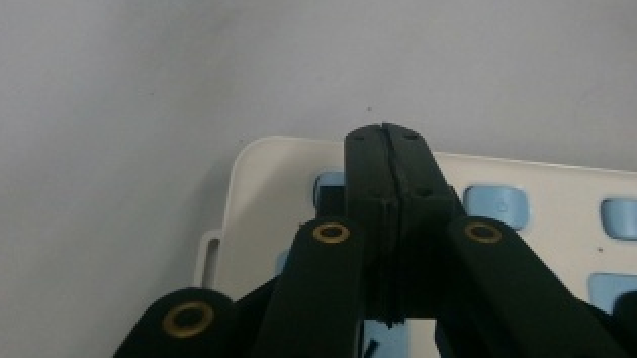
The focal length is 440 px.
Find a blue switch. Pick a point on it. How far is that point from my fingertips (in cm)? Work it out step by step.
Where the fingertips would meet: pixel (377, 162), depth ≈ 11.4 cm
Blue switch: pixel (633, 217), depth ≈ 12.9 cm
Forward = object depth - fingertip depth = 12.9 - 11.4 = 1.5 cm
Right of the fingertips ≈ 7.7 cm
Down from the fingertips ≈ 1.7 cm
Total distance = sqrt(forward^2 + right^2 + down^2) = sqrt(1.5^2 + 7.7^2 + 1.7^2) = 8.0 cm
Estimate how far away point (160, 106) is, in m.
0.157
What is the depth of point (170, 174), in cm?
14.8
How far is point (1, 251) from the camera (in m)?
0.133
